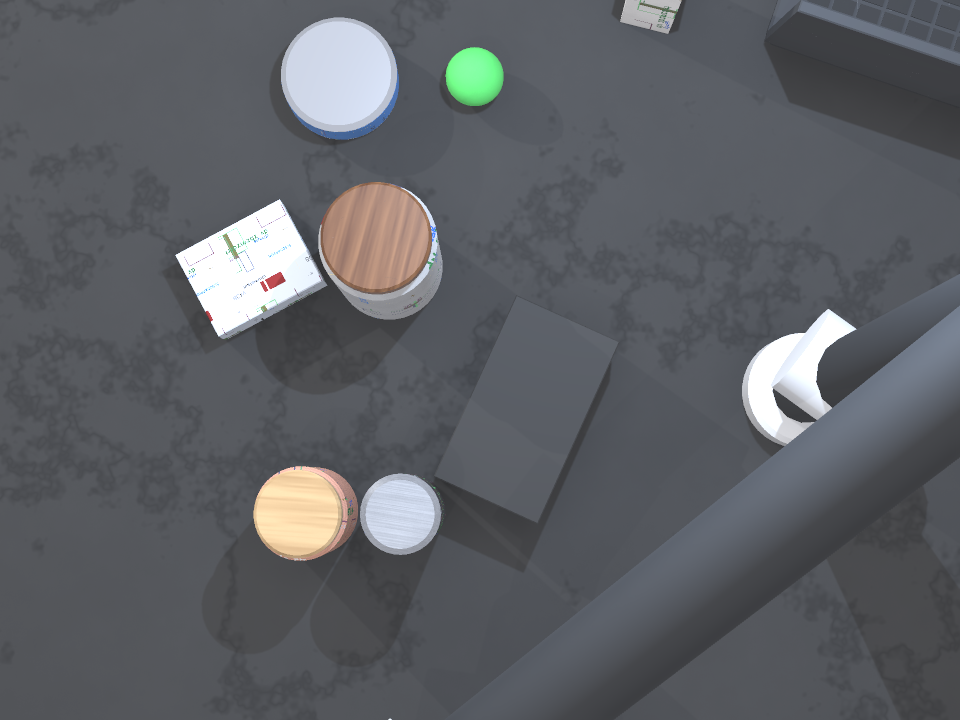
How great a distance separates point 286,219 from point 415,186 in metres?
0.102

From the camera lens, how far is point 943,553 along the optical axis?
1.179 metres

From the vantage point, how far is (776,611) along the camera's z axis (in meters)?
1.176

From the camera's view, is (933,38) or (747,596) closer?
(747,596)

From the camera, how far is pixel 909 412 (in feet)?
2.100

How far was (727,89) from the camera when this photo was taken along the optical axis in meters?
1.205

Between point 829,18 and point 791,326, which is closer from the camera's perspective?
point 829,18

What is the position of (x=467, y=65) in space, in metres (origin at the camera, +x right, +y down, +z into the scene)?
(-0.009, -0.213, 1.164)

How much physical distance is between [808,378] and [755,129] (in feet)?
0.879

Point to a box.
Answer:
(526,409)

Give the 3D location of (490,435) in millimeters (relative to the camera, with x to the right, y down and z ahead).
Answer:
(7, 53, 1121)

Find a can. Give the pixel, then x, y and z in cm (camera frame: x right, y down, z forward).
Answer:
(402, 513), at (-5.1, 10.0, 104.9)

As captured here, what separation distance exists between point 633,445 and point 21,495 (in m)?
0.452

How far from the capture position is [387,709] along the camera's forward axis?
3.845ft

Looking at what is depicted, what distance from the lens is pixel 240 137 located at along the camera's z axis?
1.204 metres

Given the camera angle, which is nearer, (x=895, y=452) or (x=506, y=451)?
(x=895, y=452)

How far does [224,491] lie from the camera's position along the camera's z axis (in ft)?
3.885

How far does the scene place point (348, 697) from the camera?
1173mm

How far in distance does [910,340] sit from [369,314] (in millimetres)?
471
